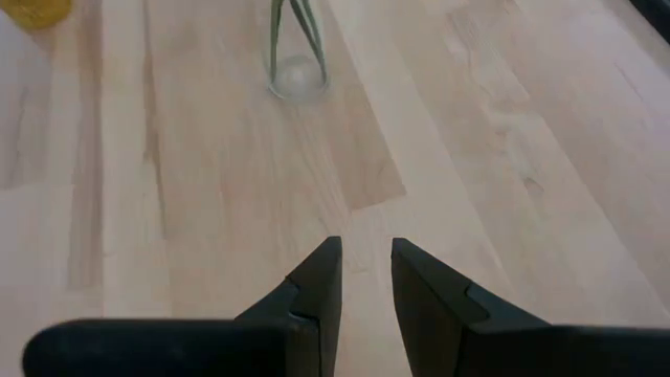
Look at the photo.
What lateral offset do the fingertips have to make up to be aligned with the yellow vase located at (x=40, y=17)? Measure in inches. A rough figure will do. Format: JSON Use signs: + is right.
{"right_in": -12}

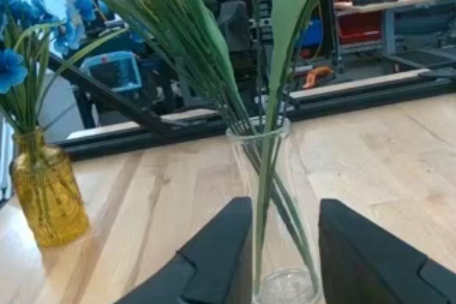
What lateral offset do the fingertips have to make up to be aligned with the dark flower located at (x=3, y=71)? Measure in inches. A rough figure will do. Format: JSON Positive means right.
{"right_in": -8}

